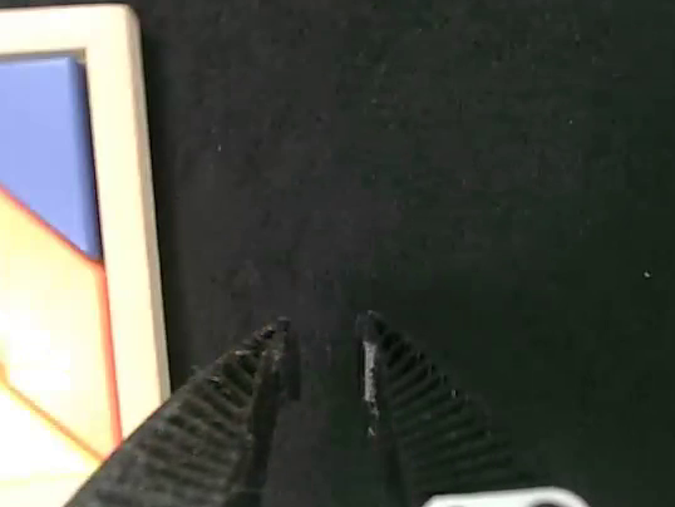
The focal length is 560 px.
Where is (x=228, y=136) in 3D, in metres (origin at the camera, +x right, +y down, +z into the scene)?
(-0.028, -0.031, 0.151)

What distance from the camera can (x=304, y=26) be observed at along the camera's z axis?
0.15 m

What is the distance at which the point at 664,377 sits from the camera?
5.92 inches

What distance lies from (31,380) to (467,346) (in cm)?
11.2

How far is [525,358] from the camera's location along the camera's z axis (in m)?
0.15

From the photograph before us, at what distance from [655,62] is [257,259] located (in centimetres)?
12.0

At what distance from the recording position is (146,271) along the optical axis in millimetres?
147

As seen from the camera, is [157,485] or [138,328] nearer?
[157,485]

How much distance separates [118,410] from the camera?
148 mm

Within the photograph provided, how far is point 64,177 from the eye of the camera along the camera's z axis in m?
0.15

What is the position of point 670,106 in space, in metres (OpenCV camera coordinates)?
(0.091, -0.040, 0.152)

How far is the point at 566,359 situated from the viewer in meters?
0.15

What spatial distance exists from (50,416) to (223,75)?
0.10 meters

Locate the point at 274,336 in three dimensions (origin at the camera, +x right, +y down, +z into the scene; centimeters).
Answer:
(-1.4, 1.8, 12.4)

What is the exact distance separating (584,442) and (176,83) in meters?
0.14

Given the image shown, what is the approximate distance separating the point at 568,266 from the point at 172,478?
11.3 centimetres

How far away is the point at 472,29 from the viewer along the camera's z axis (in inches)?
5.99

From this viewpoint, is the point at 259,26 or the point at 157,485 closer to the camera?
the point at 157,485

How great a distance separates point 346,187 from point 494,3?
0.06 m

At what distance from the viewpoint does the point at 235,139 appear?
15.1 centimetres

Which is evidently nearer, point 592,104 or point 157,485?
point 157,485
